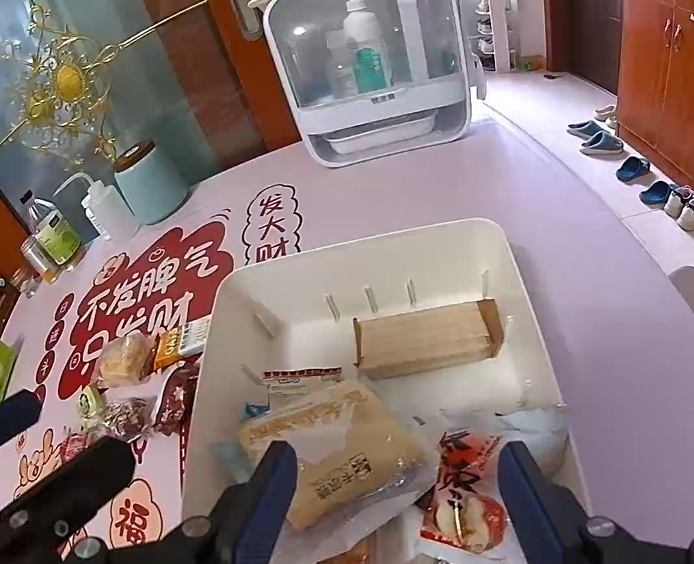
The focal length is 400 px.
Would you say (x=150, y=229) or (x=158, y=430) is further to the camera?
(x=150, y=229)

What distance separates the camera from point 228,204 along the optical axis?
2.052ft

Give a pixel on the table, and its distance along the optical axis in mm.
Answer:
(605,298), 321 mm

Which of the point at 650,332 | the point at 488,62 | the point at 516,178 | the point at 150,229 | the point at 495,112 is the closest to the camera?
the point at 650,332

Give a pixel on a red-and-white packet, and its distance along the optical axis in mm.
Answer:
[471,494], 180 mm

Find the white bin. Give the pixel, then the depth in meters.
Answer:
(368, 259), 0.340 meters

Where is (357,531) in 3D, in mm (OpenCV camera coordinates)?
(3, 151, 209)

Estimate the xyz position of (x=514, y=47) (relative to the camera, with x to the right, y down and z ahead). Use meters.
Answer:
(1.218, -1.920, 2.552)

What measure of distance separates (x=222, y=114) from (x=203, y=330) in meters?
0.481

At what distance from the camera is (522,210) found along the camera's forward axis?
17.00 inches

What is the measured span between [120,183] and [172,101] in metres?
0.187

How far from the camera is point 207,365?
0.292 m

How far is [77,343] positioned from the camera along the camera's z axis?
0.519 m

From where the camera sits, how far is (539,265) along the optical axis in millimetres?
371

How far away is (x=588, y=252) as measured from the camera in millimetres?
363

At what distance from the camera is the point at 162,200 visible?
65.2 cm

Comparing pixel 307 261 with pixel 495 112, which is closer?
pixel 307 261

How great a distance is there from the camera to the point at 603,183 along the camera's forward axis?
149.8 cm

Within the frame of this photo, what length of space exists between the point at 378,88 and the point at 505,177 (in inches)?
8.35

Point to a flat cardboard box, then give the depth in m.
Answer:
(424, 335), 0.337 m
